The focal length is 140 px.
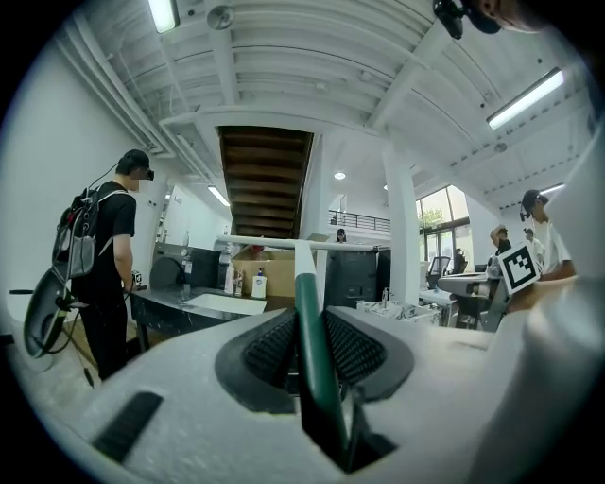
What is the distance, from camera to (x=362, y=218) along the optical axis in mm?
6655

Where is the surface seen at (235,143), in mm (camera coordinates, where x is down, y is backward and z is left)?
(-1402, -1703, 1021)

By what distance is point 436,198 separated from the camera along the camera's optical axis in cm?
515.6

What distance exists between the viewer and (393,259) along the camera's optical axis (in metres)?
1.405

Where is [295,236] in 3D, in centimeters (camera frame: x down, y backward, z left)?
(-7.3, -302.5, 23.9)

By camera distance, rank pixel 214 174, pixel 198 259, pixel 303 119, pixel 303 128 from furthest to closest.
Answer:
pixel 214 174 → pixel 303 128 → pixel 303 119 → pixel 198 259

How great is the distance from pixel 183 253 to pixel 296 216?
1.967 meters

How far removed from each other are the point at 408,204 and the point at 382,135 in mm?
971

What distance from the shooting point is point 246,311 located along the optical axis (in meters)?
0.646

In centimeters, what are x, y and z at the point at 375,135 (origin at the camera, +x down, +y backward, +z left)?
(-128.6, -142.1, -84.7)

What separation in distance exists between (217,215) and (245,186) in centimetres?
229.2

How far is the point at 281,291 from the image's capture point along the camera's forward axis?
3.307 ft

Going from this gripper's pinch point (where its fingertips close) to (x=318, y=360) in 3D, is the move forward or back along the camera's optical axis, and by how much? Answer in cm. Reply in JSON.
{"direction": "back", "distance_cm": 3.4}

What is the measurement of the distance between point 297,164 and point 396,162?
1368 millimetres

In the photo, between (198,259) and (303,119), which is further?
(303,119)

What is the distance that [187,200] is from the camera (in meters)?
2.595

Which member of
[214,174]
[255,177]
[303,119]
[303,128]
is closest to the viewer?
[303,119]

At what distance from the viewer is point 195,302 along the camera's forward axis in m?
0.612

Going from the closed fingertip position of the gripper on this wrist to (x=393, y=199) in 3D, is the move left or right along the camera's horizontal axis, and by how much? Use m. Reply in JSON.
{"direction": "right", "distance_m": 0.991}

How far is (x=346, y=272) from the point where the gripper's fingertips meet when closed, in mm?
1390

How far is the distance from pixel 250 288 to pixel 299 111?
5.964ft

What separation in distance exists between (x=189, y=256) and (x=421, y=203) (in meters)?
8.805

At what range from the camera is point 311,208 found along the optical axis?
1.814 meters

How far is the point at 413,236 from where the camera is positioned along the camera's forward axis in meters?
1.276

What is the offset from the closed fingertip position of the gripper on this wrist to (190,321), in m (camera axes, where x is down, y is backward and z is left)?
(0.293, -0.346, 0.499)

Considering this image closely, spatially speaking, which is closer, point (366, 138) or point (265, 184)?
point (366, 138)

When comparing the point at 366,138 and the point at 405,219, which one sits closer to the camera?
the point at 405,219
